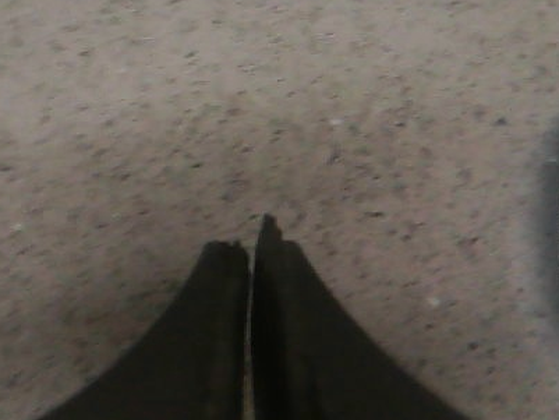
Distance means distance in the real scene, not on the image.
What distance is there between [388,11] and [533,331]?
4.85 inches

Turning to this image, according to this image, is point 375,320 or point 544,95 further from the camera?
point 544,95

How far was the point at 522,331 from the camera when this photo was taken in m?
0.232

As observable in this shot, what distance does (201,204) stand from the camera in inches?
9.17

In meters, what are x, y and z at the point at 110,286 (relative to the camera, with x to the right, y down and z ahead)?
(-0.055, 0.025, 0.225)

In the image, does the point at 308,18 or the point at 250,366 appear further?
the point at 308,18

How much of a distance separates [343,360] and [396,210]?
0.160 meters

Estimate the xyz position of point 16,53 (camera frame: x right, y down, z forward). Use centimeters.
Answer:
(-9.5, -5.6, 24.1)

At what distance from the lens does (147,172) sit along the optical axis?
0.234 m

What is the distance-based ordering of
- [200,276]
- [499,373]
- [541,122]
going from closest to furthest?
1. [200,276]
2. [499,373]
3. [541,122]

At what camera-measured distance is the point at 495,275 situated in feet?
0.774

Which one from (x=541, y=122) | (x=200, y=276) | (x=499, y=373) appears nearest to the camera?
(x=200, y=276)

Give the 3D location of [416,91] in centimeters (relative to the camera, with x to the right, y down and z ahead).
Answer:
(5.0, -4.3, 24.9)

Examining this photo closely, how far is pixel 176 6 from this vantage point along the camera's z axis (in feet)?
0.819

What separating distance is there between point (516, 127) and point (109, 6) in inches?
6.13

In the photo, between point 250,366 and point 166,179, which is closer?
point 250,366

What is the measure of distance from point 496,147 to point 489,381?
0.259 feet

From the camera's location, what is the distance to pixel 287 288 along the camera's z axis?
0.333 feet

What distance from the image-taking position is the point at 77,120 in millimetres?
237

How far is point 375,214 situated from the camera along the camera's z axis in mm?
238

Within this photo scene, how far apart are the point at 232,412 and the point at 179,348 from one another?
1.2 centimetres

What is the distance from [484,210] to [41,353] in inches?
6.04

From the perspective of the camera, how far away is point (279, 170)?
23.8 centimetres
